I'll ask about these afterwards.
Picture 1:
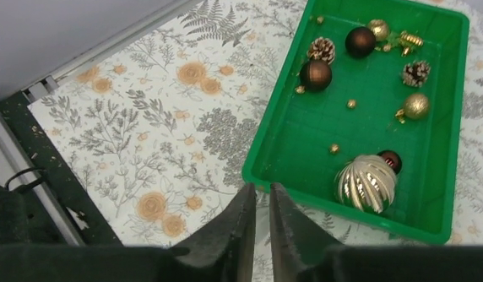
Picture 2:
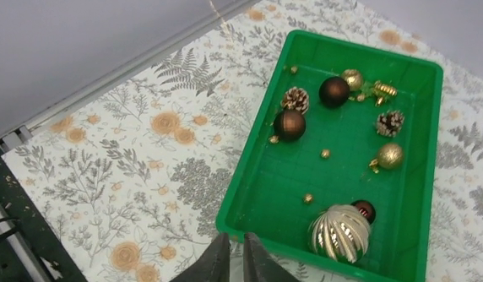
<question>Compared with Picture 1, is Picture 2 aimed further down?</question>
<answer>no</answer>
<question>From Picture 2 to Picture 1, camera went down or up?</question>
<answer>down</answer>
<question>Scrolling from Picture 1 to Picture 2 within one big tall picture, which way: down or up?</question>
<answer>up</answer>
